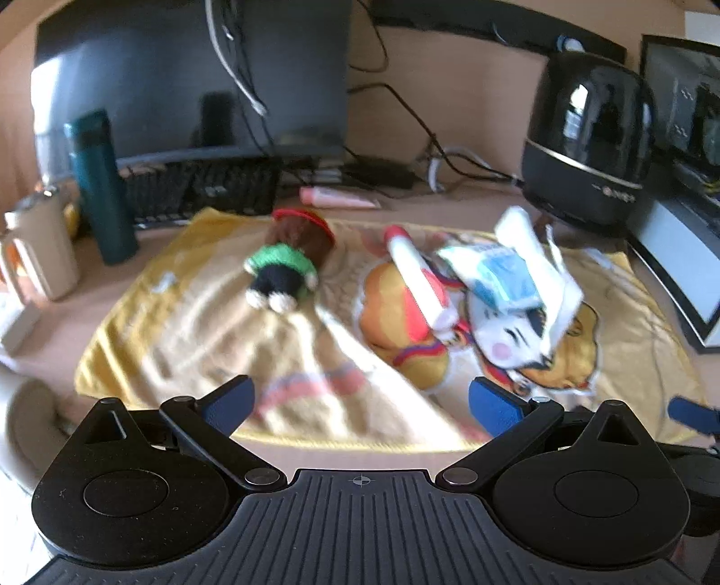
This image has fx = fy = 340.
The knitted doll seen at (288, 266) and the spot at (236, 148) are 26.2 centimetres apart.
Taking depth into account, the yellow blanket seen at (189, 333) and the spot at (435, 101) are 54.4 centimetres apart.
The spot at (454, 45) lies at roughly 45.2 centimetres from the camera.
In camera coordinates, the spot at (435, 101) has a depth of 52.5 centimetres.
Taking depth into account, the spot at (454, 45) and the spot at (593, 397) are 57.5 centimetres apart.
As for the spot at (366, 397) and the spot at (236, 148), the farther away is the spot at (236, 148).
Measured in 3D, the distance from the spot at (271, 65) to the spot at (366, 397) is 44.4 centimetres.
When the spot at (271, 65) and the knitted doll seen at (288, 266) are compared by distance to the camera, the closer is the knitted doll seen at (288, 266).
